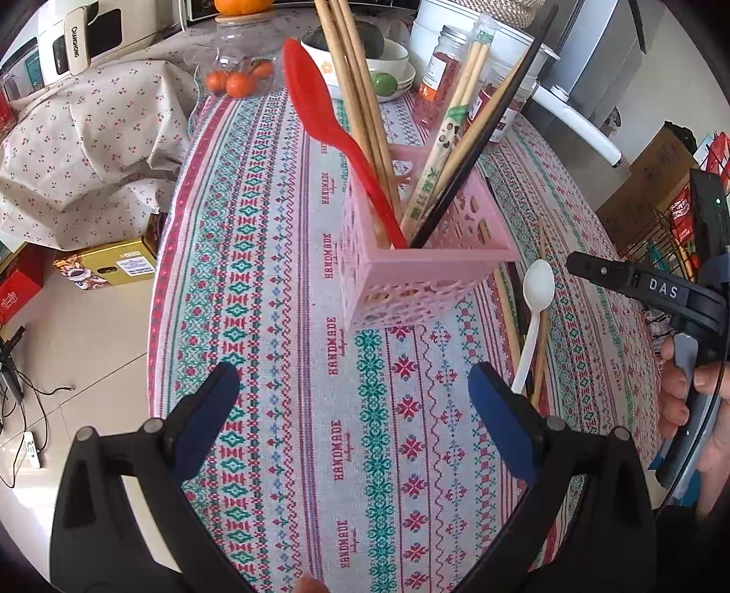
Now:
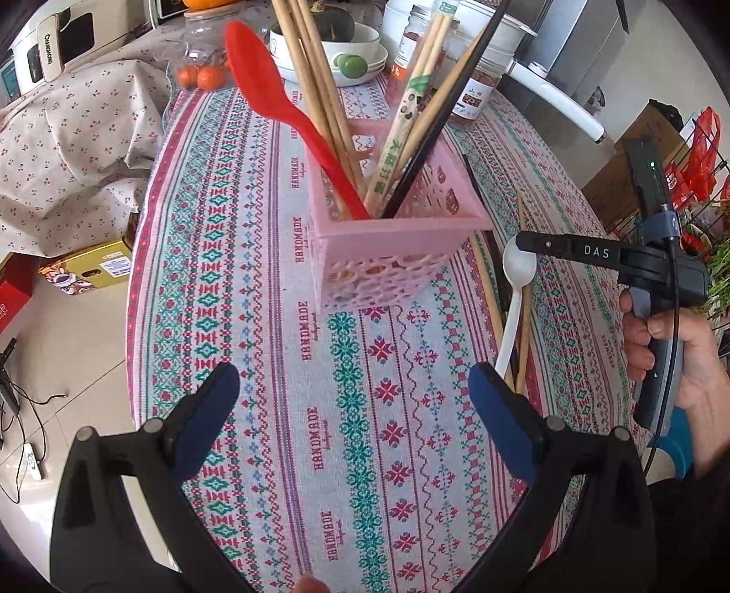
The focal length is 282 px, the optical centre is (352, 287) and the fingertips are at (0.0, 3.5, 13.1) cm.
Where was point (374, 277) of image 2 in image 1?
[405, 299]
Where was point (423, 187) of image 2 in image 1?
[453, 214]
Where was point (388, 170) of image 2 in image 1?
[425, 197]
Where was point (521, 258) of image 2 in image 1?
[540, 283]
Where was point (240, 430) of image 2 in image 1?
[263, 440]
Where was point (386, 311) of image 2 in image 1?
[411, 330]
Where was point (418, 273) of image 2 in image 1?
[446, 297]
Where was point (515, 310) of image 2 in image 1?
[533, 334]
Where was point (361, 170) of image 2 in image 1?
[398, 195]
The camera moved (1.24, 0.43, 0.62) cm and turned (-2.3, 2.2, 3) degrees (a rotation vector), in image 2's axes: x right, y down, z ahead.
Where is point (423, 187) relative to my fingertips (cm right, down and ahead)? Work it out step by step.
In image 1: (453, 214)
Lens distortion: too large to triangulate
Estimated depth: about 15.7 cm
Right of the camera: about 4.2 cm
Down from the camera: about -6.0 cm
From the fingertips = (right, down, depth) - fingertips = (4.2, -6.0, 15.7) - (0.0, 3.5, 13.1) = (4.2, -9.5, 2.6) cm
If I closed now, would that point be between the fingertips? no
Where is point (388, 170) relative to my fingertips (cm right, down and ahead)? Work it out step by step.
In image 1: (425, 197)
Lens distortion: too large to triangulate
Estimated depth: about 13.9 cm
Right of the camera: about 1.9 cm
Down from the camera: about -6.2 cm
From the fingertips = (right, down, depth) - fingertips = (1.9, -6.2, 13.9) - (0.0, 3.5, 13.1) = (1.9, -9.7, 0.8) cm
If I closed now, would that point be between the fingertips? no
